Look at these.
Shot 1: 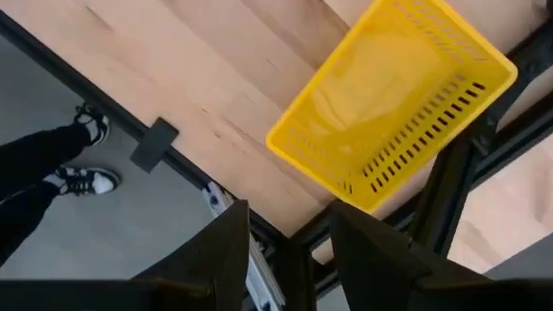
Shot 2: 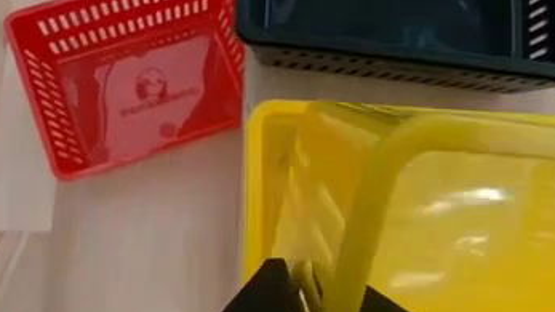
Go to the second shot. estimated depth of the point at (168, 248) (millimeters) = 364
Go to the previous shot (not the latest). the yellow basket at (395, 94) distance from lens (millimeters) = 292
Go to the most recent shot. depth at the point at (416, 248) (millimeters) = 154
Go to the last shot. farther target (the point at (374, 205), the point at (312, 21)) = point at (312, 21)
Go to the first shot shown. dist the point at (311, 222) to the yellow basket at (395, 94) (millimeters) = 155
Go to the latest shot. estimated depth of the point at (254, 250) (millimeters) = 168
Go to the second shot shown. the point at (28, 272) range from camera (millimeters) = 345
